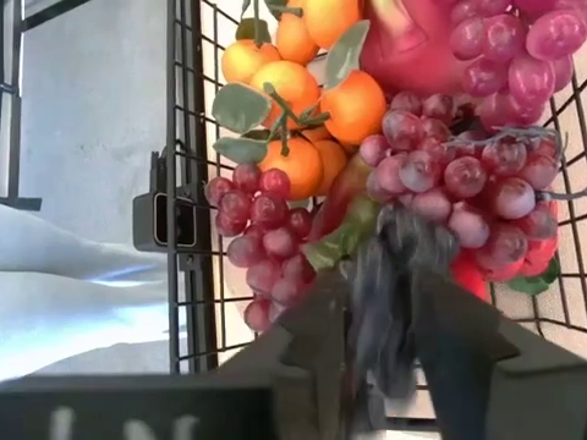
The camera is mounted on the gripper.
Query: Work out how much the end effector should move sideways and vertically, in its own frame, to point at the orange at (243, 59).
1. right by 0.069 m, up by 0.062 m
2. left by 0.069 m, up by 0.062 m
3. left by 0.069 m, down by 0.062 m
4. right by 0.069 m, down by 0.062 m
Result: 2. left by 0.069 m, up by 0.062 m
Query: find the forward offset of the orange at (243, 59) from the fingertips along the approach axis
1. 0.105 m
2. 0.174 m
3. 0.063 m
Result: 2. 0.174 m
